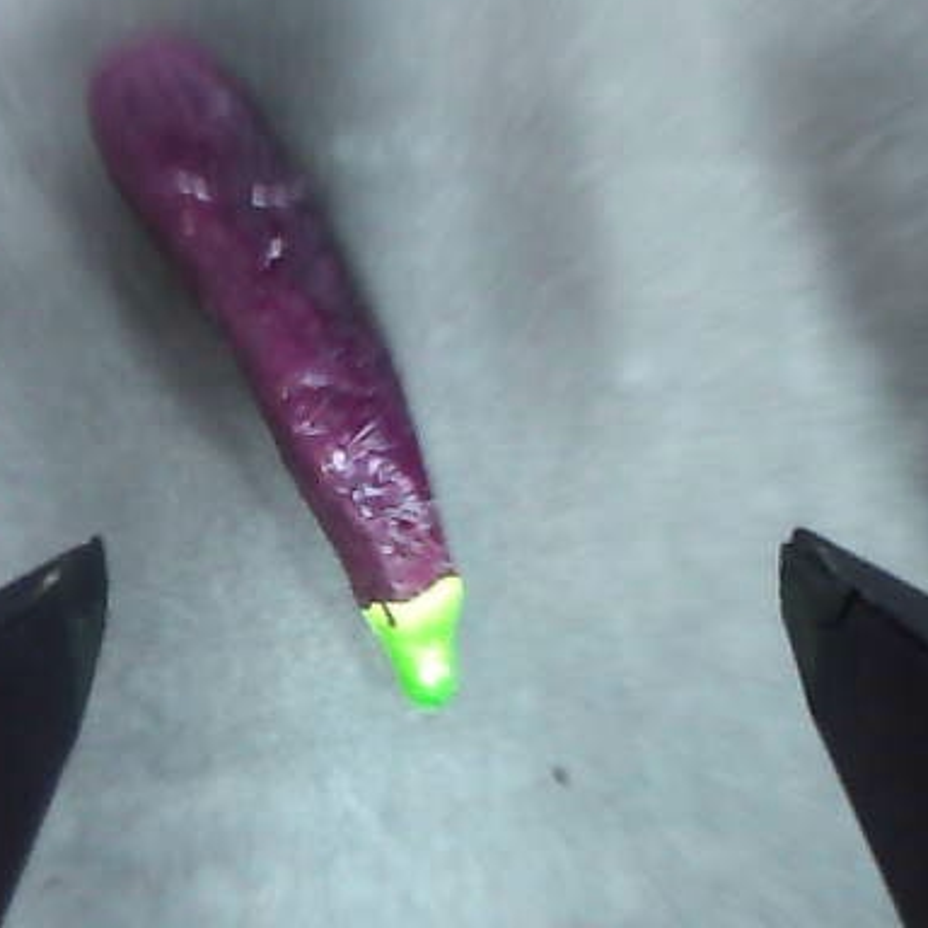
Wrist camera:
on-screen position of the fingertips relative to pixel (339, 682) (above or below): above
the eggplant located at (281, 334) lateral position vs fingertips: 4 centimetres to the left
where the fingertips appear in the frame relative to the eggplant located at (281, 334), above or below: below
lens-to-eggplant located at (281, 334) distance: 25 centimetres
